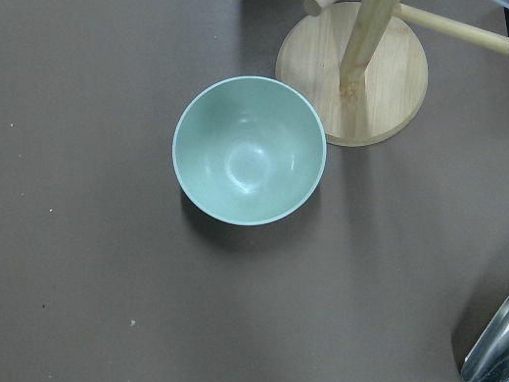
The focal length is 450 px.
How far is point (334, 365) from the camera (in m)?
0.41
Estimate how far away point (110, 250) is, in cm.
44.1
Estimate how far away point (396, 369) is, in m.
0.41
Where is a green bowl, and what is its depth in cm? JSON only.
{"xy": [248, 149], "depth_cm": 44.1}
